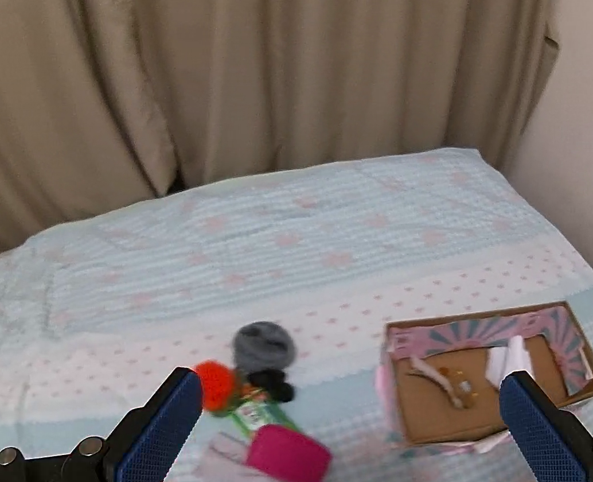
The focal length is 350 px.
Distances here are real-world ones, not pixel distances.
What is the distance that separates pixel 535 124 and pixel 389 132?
476mm

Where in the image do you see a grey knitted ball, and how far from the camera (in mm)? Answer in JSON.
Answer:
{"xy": [264, 345], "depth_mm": 513}

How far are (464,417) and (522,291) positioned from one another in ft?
1.05

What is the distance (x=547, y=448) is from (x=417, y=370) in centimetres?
46.7

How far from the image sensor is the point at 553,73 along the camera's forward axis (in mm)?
733

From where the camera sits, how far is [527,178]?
974 mm

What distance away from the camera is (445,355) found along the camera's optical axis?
51.0 centimetres

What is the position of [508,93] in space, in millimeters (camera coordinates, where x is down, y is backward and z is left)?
(-481, -890, -630)

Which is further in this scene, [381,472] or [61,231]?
[61,231]

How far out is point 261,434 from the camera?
16.32 inches

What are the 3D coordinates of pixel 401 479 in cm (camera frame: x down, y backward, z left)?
(32.5, -38.8, -13.3)

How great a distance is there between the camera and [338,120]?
0.93m

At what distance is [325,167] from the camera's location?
0.90 meters

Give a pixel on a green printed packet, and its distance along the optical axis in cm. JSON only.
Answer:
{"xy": [258, 415], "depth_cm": 46.8}

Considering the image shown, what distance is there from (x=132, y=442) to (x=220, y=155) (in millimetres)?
844

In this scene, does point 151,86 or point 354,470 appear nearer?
point 354,470

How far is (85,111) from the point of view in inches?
25.87

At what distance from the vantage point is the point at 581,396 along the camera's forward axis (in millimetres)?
363

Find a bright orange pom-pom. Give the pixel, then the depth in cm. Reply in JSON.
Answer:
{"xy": [216, 385], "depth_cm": 47.9}

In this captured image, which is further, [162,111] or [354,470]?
[162,111]

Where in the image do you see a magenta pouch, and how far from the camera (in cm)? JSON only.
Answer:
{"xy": [289, 457], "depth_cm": 38.9}
